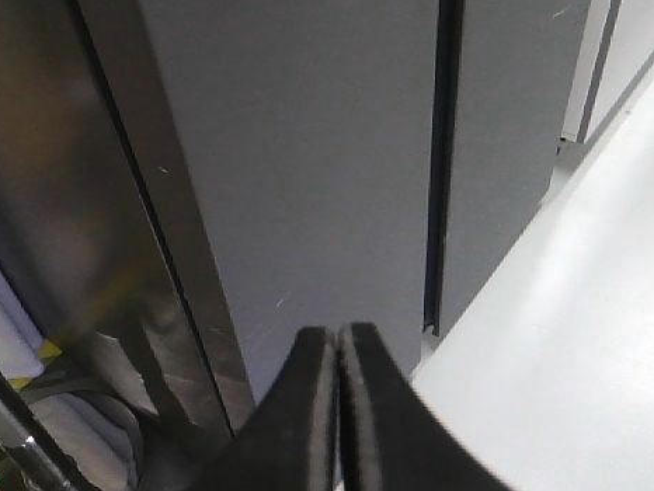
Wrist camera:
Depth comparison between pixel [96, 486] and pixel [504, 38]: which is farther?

Pixel [96, 486]

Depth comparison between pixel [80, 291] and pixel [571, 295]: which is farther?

Pixel [571, 295]

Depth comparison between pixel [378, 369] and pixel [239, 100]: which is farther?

Pixel [239, 100]

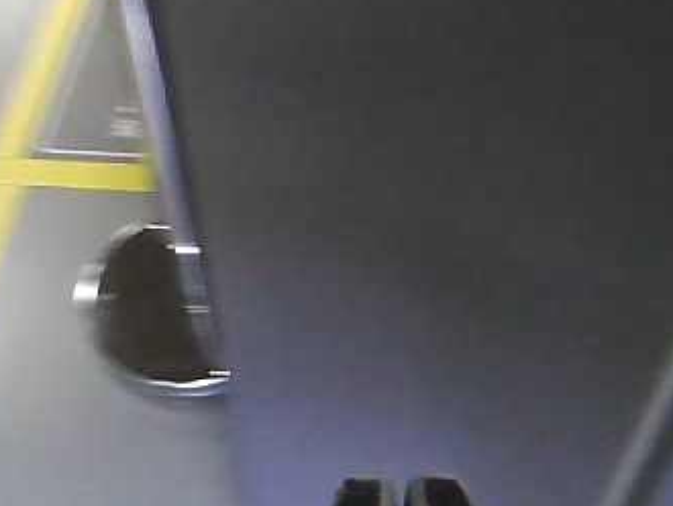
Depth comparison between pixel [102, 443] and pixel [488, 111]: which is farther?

Pixel [102, 443]

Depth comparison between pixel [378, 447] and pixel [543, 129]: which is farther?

Pixel [378, 447]

